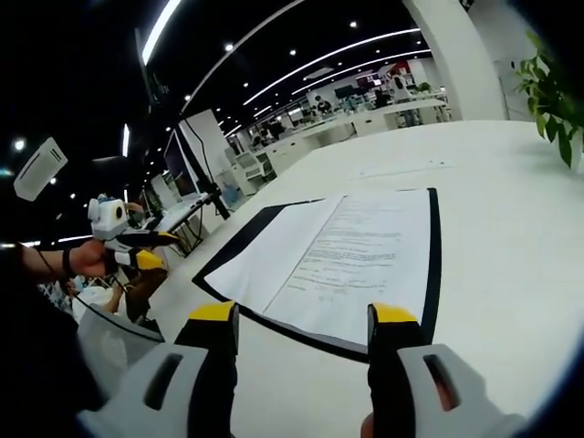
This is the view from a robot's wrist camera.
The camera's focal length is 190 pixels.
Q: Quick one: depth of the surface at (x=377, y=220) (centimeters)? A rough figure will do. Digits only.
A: 30
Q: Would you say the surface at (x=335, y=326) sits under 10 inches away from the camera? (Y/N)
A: Y
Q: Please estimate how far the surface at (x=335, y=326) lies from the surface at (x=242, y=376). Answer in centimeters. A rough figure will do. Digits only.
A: 13
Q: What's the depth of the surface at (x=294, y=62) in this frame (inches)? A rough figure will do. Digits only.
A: 148
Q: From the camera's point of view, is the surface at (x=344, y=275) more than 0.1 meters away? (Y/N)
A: Y
